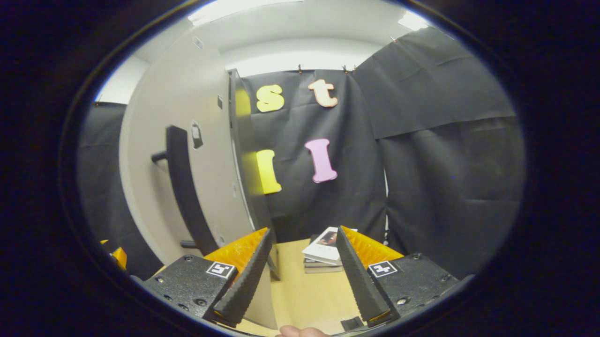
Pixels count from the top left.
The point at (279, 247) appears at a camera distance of 76.0 centimetres.
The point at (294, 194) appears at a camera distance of 95.6 centimetres.
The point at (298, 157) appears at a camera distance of 97.5 centimetres.
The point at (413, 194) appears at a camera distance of 75.8 centimetres.
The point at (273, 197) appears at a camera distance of 93.5 centimetres.
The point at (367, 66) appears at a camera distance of 81.2 centimetres.
